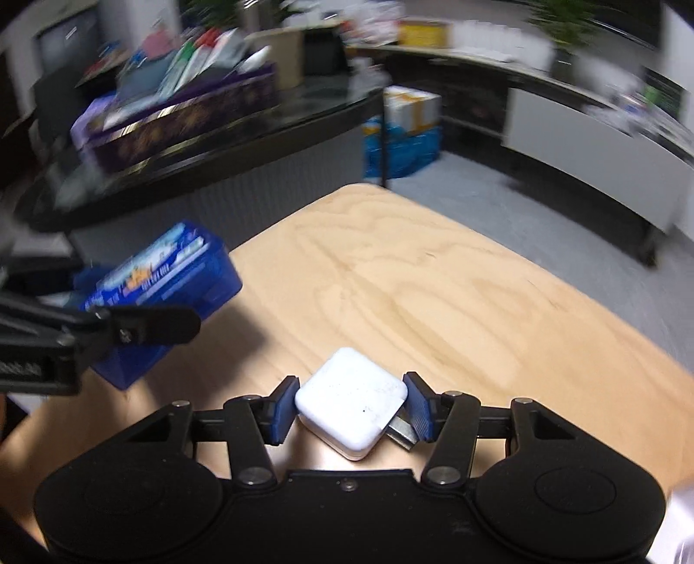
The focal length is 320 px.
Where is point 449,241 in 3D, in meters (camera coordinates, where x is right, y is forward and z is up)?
(0.080, 0.248, 0.052)

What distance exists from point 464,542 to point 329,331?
0.17m

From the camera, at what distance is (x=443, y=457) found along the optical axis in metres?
0.06

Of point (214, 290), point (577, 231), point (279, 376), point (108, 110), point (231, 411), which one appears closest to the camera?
point (231, 411)

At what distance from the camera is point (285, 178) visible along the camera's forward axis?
40.9 centimetres

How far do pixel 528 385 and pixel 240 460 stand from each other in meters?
0.17

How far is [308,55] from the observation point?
45.5 cm

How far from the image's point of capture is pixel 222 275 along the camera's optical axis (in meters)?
0.14

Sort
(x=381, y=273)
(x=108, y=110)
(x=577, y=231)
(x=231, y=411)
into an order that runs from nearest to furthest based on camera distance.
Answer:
(x=231, y=411)
(x=381, y=273)
(x=108, y=110)
(x=577, y=231)

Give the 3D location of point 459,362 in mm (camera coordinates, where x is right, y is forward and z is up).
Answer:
(64, 180, -33)

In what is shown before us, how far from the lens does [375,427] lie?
0.372 feet

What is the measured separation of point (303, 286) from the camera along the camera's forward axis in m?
0.23

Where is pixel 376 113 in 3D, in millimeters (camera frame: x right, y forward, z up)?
(40, 412, 281)

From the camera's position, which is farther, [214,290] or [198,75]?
[198,75]

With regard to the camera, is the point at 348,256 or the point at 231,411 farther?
the point at 348,256

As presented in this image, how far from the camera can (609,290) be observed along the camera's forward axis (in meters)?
0.70

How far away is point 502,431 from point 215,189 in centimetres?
38.7

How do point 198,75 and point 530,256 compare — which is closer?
point 198,75

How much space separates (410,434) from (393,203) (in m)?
0.22

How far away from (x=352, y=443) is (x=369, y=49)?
55.81 inches

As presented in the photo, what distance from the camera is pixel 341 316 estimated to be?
206 mm

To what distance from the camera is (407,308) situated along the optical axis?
0.682 feet

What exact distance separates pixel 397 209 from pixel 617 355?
0.22 metres
